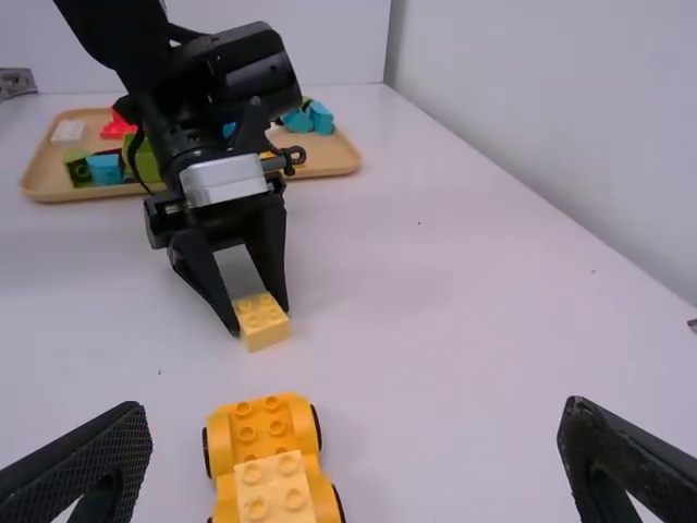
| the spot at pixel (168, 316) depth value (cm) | 32.4 |
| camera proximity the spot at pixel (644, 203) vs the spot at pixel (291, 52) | spot at pixel (644, 203) |
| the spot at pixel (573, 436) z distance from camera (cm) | 8.9 |
